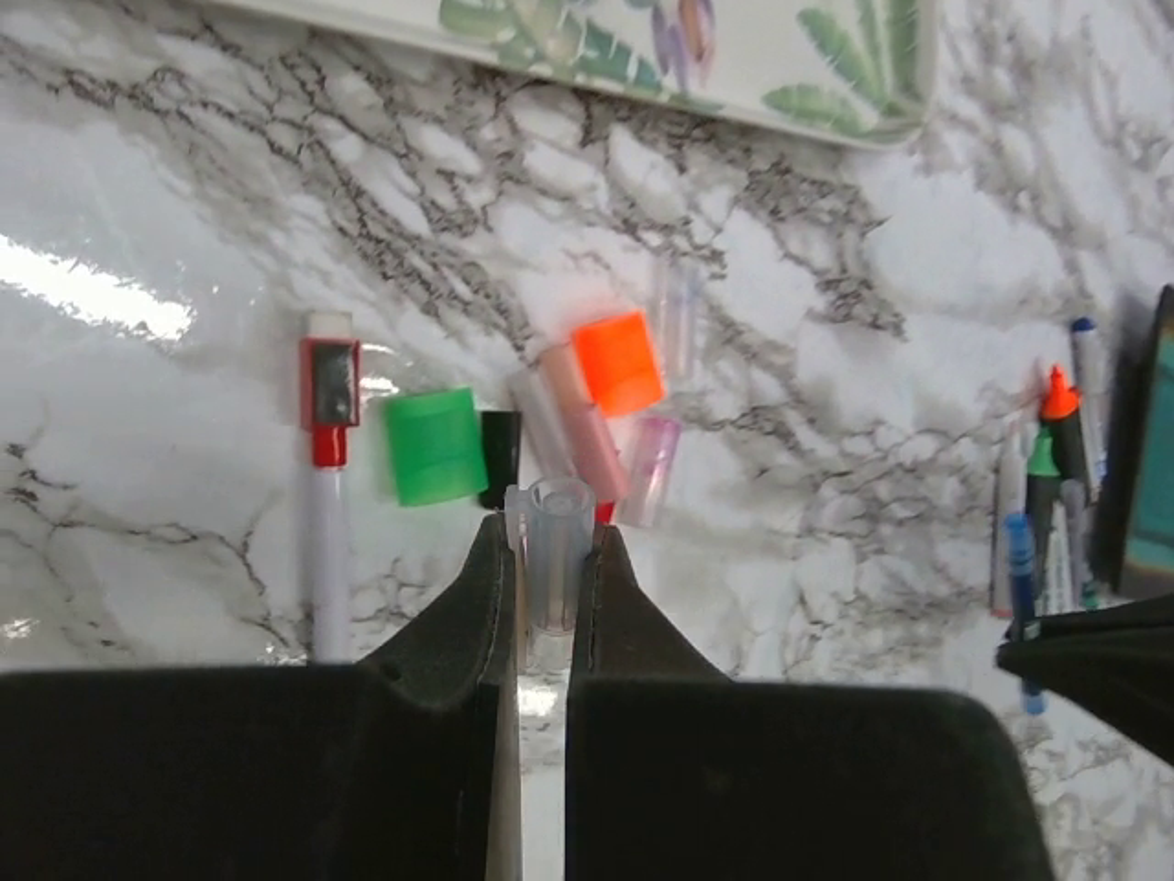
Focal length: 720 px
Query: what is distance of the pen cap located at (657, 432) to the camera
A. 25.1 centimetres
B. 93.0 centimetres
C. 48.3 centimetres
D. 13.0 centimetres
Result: A. 25.1 centimetres
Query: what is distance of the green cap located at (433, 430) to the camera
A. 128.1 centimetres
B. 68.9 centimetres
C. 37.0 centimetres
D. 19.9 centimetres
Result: D. 19.9 centimetres
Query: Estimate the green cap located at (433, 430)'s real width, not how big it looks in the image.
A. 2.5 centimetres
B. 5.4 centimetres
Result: A. 2.5 centimetres
